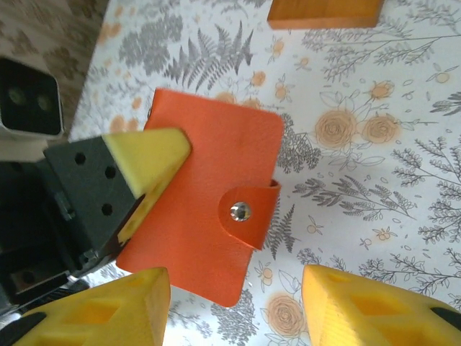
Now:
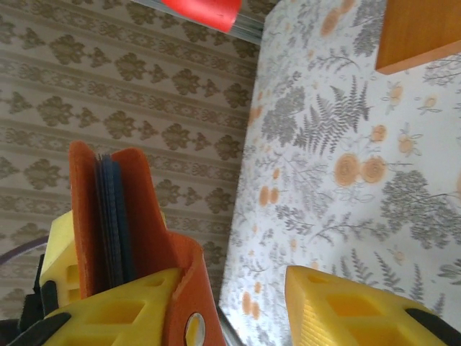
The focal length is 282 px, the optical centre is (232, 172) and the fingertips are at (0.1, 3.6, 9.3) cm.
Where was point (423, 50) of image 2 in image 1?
[310, 15]
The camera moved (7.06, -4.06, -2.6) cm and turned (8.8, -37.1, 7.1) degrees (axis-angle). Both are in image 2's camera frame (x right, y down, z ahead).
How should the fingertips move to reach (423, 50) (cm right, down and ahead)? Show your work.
Match in image 1: (310, 15)
Lens distortion: small
With the camera's turn undone = (310, 15) rotated by (-8.8, 37.1, -7.1) degrees = (540, -18)
Disparity in x = 540 - 423 = 117 px
Pixels from centre = 540 - 232 = 308 px
Depth = (focal length * move right - pixels from centre * move ahead) / disparity = (282 * 7.06 - 308 * (-2.6)) / 117 = (1990.92 - (-800.8)) / 117 = 2791.72 / 117 = 23.9 cm
Right of the camera: about 16.4 cm
Down from the camera: about -10.5 cm
From the fingertips = (right, down, depth) - fingertips = (16.4, -10.5, 23.9) - (0.1, 3.6, 9.3) = (16.3, -14.1, 14.6) cm
If I closed now, would that point be between the fingertips? no
